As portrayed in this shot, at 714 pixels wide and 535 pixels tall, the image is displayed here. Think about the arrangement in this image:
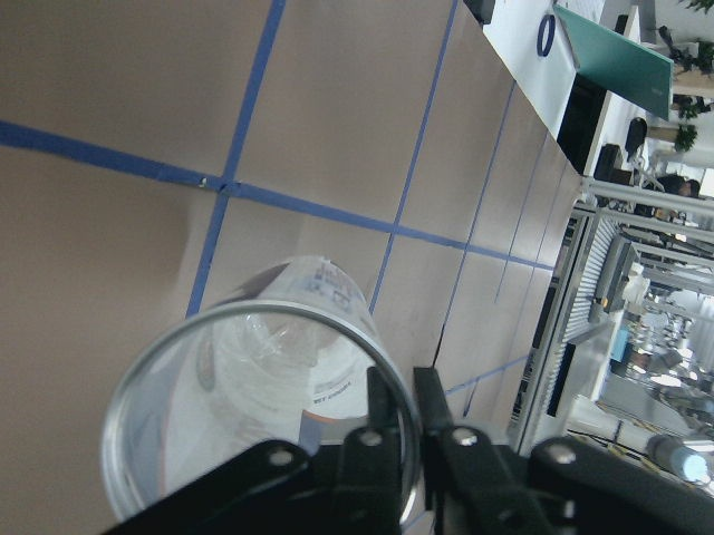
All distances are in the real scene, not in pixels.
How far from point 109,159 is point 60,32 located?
0.06 m

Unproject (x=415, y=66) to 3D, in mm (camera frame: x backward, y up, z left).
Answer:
(-472, 180, -45)

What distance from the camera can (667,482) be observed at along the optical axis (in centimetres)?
9.5

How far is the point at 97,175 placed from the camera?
0.26 metres

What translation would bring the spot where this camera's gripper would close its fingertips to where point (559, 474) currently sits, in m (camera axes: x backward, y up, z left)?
(0.060, -0.001, -0.025)

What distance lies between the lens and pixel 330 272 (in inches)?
9.28

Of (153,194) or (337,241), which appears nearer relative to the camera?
(153,194)

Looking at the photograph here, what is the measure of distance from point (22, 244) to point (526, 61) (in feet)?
3.06

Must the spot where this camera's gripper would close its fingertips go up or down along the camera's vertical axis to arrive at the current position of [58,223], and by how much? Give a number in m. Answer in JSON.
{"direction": "up", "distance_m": 0.059}

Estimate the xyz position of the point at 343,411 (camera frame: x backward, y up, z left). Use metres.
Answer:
(-0.223, -0.063, 0.010)

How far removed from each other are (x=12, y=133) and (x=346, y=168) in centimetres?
25.2

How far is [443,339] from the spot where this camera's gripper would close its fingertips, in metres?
0.62

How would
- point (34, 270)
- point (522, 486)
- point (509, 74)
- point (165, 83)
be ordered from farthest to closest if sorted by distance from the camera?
point (509, 74) → point (165, 83) → point (34, 270) → point (522, 486)

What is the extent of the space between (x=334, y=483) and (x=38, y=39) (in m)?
0.22

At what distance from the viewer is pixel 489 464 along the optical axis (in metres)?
0.10

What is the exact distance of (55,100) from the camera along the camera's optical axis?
22.8cm

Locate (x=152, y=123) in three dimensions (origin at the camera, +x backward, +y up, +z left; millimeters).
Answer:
(-271, 74, 111)

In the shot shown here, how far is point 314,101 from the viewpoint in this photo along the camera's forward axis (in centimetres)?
37.2

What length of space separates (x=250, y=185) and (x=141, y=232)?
0.269 feet

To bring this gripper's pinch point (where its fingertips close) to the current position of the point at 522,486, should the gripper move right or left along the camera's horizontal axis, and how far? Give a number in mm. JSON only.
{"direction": "right", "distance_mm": 17}

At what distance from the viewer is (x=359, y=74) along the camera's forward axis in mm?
407

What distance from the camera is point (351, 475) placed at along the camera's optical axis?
9.4cm

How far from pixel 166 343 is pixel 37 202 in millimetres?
128

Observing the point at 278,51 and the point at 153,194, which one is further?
the point at 278,51

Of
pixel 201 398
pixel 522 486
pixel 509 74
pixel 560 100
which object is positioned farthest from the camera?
pixel 560 100

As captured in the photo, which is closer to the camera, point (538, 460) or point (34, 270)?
point (538, 460)

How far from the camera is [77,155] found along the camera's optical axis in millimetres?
244
